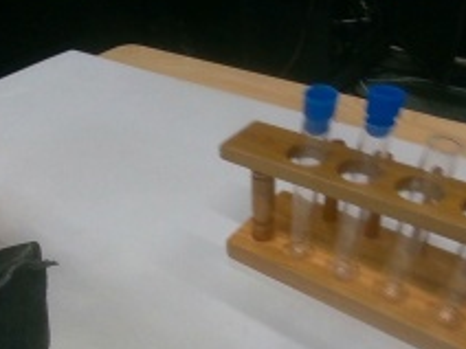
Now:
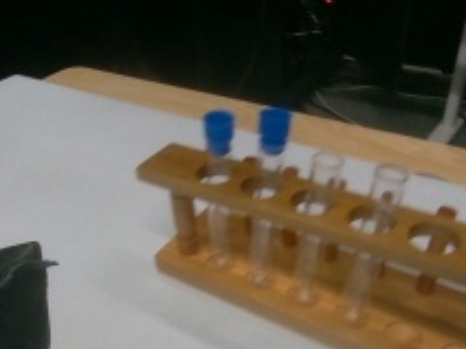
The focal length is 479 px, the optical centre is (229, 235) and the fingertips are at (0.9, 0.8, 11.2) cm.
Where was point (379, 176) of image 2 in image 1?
out of view
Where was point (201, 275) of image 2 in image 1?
[277, 262]
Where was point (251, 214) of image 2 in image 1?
[338, 200]
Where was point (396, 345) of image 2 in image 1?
out of view
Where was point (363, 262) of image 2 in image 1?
[464, 259]
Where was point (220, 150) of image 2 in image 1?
[317, 129]
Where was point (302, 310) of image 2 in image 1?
[389, 306]
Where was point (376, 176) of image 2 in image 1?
out of view
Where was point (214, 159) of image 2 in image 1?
[308, 138]
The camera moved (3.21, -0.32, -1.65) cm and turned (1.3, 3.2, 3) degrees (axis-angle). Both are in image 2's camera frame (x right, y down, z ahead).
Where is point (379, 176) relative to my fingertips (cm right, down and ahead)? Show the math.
Match in image 1: out of view, so can't triangulate
Depth by eye ~ 21.4 cm
Right of the camera = (x - centre x) * depth / focal length = (379 - 229) * 21.4 / 479 = 6.7 cm
Down from the camera = (y - centre y) * depth / focal length = (176 - 235) * 21.4 / 479 = -2.6 cm
From the fingertips = (right, down, depth) - fingertips = (6.7, -2.6, 21.4) - (0.9, 0.8, 11.2) = (5.8, -3.4, 10.2) cm
Would the fingertips close on that exact spot? no
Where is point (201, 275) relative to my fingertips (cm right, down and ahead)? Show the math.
Match in image 1: (277, 262)
Lens distortion: small
Without the rotation = (277, 262) rotated by (-1.3, -3.2, -3) degrees = (252, 271)
Disparity in x = 252 - 201 = 51 px
Pixels from centre = 252 - 229 = 23 px
Depth = (focal length * move right - pixels from centre * move ahead) / disparity = (479 * 3.21 - 23 * (-1.65)) / 51 = (1537.59 - (-37.95)) / 51 = 1575.54 / 51 = 30.9 cm
Right of the camera = (x - centre x) * depth / focal length = (201 - 229) * 30.9 / 479 = -1.8 cm
Down from the camera = (y - centre y) * depth / focal length = (275 - 235) * 30.9 / 479 = 2.6 cm
From the fingertips = (right, down, depth) - fingertips = (-1.8, 2.6, 30.9) - (0.9, 0.8, 11.2) = (-2.7, 1.8, 19.7) cm
Would the fingertips close on that exact spot? no
